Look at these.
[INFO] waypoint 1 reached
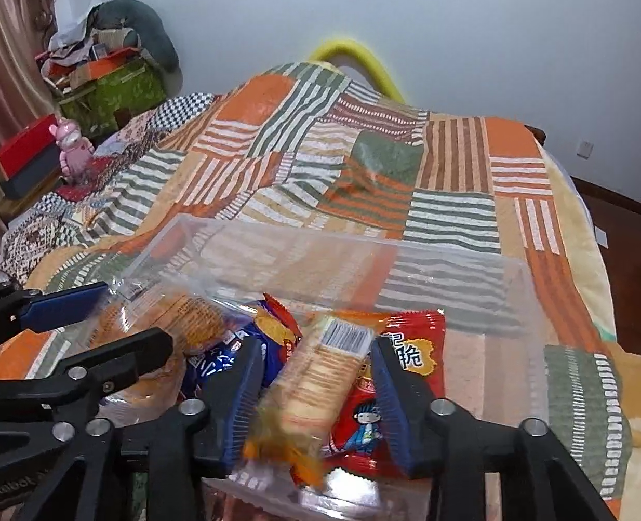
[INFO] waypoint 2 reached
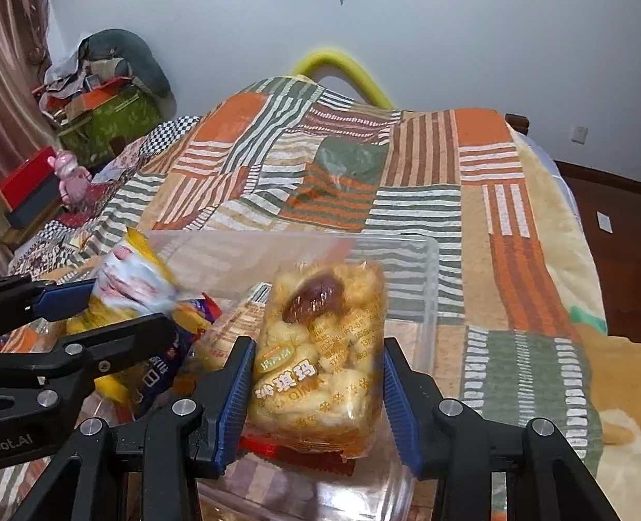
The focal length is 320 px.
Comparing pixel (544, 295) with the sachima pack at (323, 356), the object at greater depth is pixel (544, 295).
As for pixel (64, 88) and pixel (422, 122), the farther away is pixel (64, 88).
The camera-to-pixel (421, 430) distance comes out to 7.0 centimeters.
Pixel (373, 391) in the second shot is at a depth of 9.9 centimeters.
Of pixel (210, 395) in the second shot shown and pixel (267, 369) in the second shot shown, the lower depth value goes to pixel (210, 395) in the second shot shown.
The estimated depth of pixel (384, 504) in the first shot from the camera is 13.6 centimeters.
